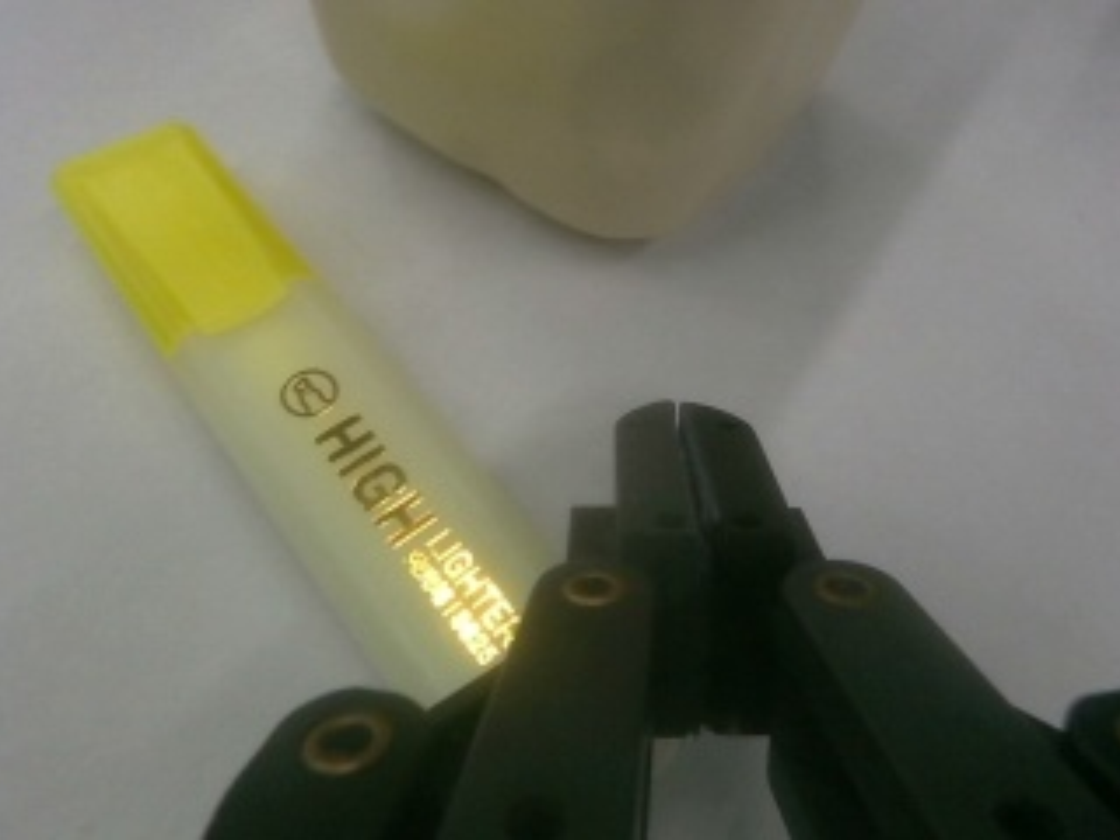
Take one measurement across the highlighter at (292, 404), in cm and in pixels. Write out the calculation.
True size ≈ 2.5 cm
Endpoints: (228, 451), (375, 344)
Size in the image = √((375 - 228)² + (451 - 344)²) = 182 px
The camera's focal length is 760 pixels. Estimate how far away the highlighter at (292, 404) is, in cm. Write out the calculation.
Depth = focal length × true size / size in the image = 760 × 2.5 / 182 = 10.4 cm
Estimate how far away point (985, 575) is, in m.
0.118
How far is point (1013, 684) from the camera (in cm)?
11.0
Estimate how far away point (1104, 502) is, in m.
0.127
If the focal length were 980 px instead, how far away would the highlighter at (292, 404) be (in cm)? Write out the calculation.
Depth = focal length × true size / size in the image = 980 × 2.5 / 182 = 13.5 cm
